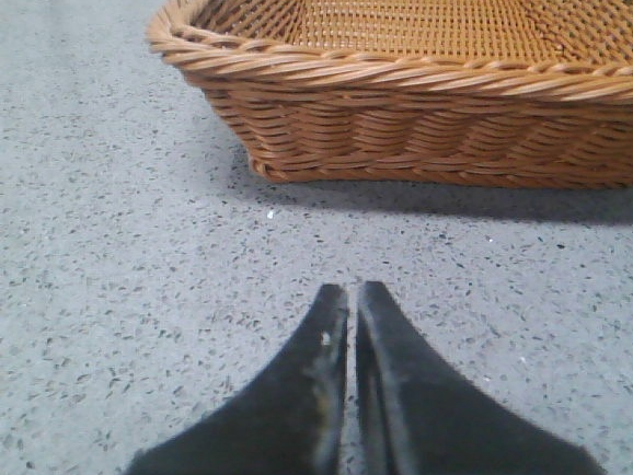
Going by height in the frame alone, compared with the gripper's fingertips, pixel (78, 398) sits lower.
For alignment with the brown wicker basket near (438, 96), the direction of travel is right.
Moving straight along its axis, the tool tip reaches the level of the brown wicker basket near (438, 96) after 8.6 cm.
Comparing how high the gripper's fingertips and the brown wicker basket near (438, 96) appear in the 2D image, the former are lower.
